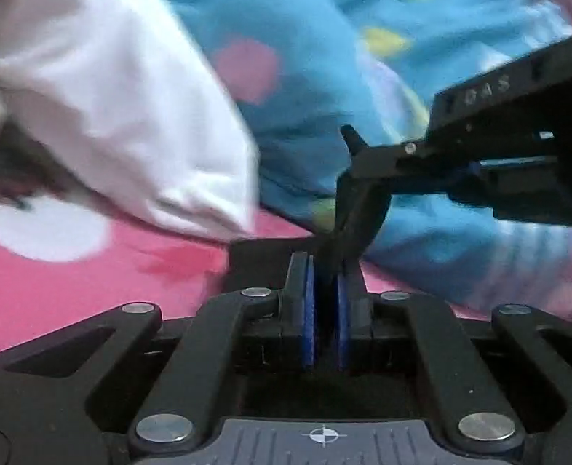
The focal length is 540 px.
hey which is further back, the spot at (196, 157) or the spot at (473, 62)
The more distant is the spot at (473, 62).
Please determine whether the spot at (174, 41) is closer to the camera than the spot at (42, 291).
No
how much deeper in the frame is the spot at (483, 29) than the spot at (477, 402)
About 0.538 m.
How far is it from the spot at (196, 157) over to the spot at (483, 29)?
~0.424 m
